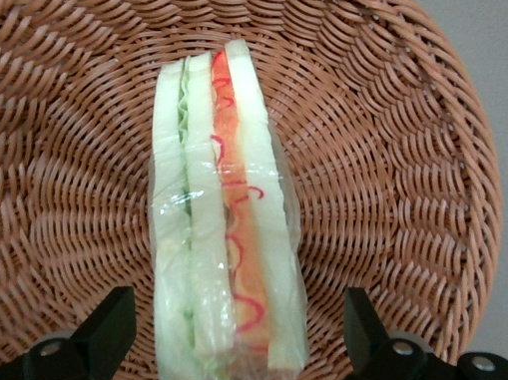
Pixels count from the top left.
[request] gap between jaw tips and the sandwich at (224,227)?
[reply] 4.4cm
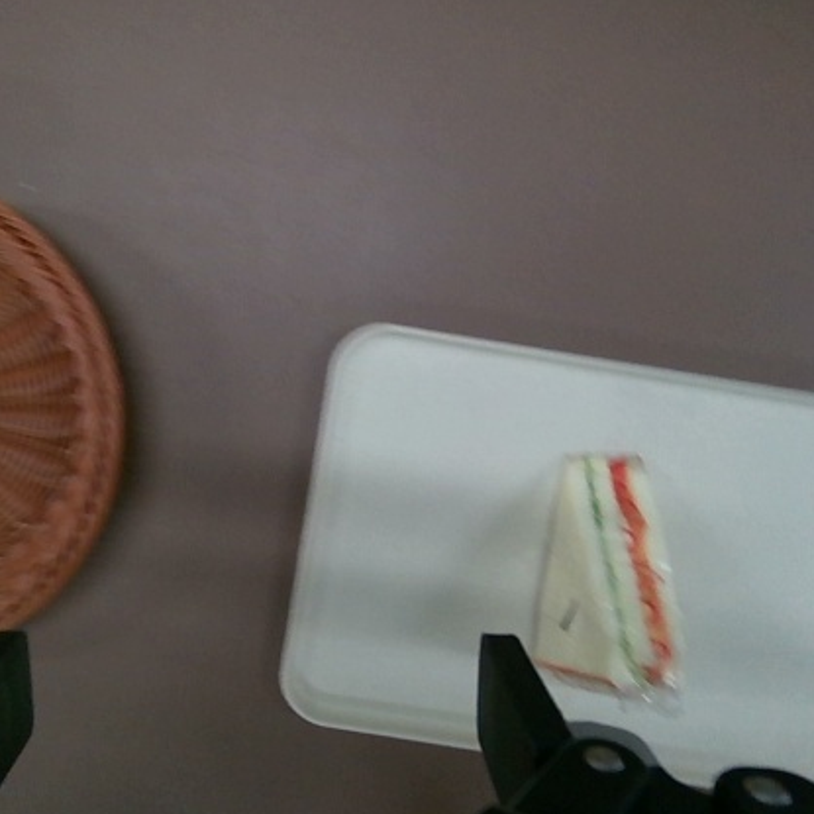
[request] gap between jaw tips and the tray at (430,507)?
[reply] 33.7cm
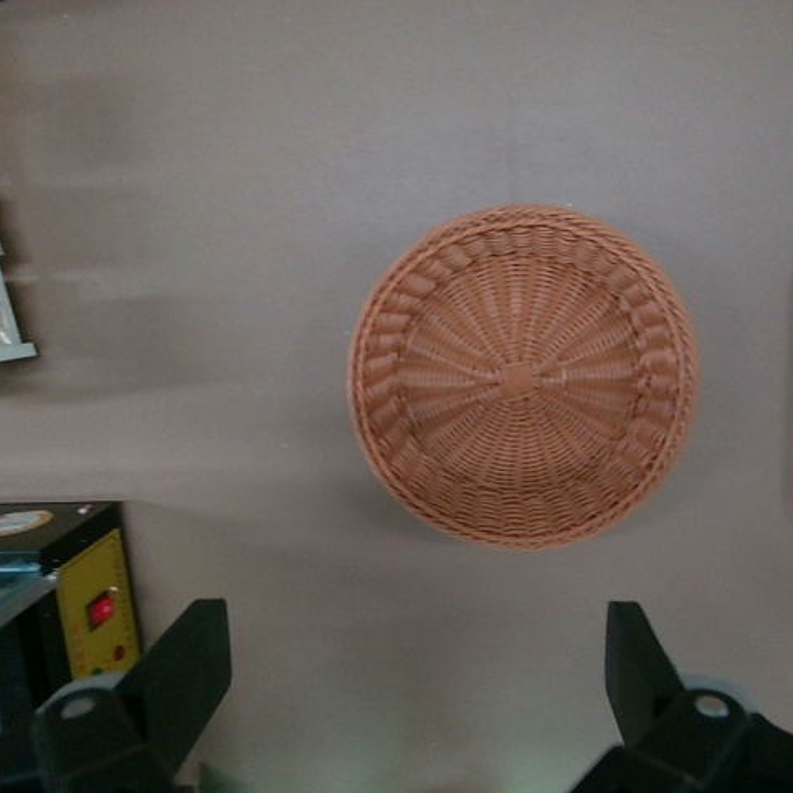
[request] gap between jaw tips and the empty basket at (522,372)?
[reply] 42.6cm
